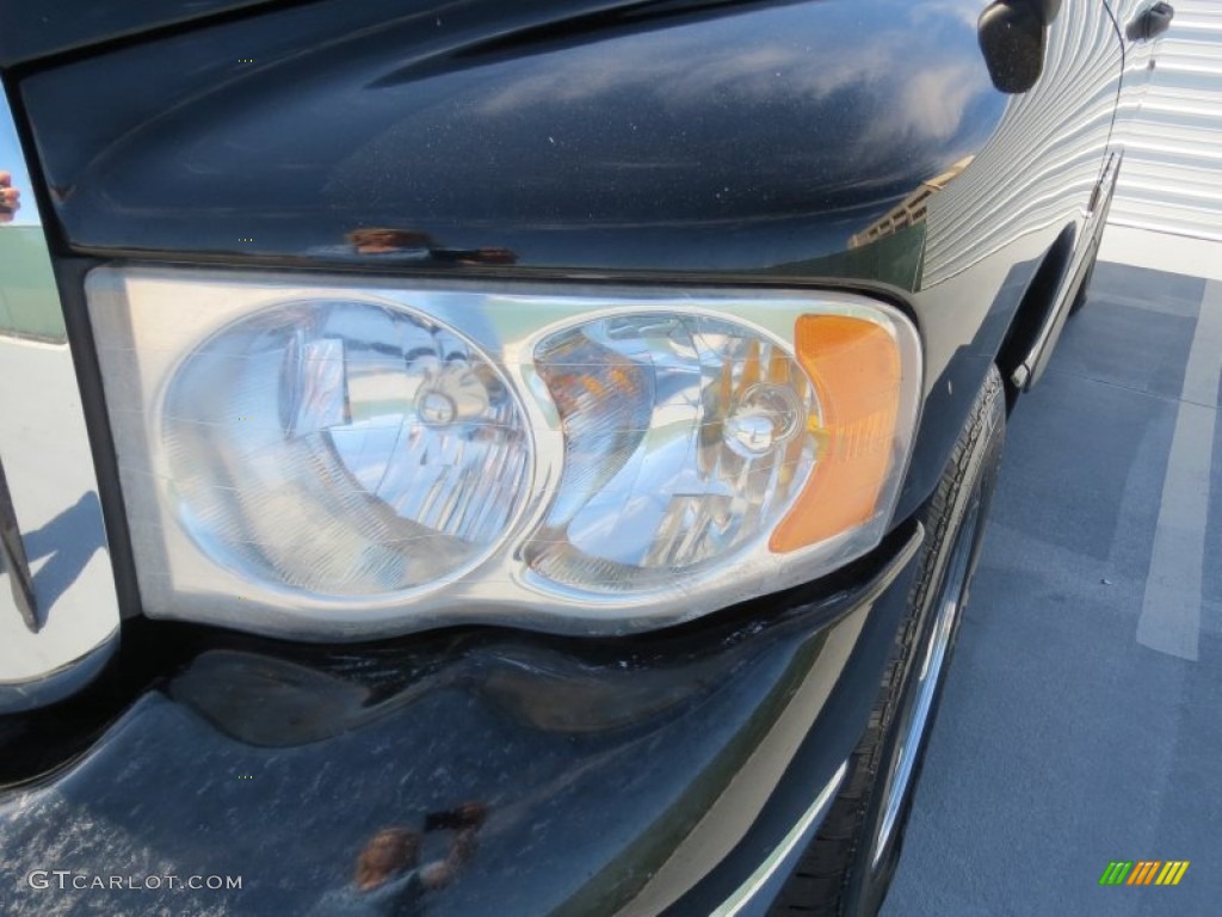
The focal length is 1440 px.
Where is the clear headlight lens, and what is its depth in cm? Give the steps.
Position in the image: (491, 445)
Endpoints: (117, 451), (906, 445)
Apparent size = √((906 - 117)² + (451 - 445)²) = 789 px
Real size ≈ 47.5 cm
Depth = focal length × real size / apparent size = 1440 × 47.5 / 789 = 86.7 cm
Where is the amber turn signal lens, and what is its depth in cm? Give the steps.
Position in the image: (845, 425)
Endpoints: (825, 539), (859, 318)
Apparent size = √((859 - 825)² + (539 - 318)²) = 224 px
Real size ≈ 13.6 cm
Depth = focal length × real size / apparent size = 1440 × 13.6 / 224 = 87.4 cm
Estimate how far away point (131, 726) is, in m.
0.867
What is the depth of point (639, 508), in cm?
88.1
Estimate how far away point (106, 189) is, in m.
0.810
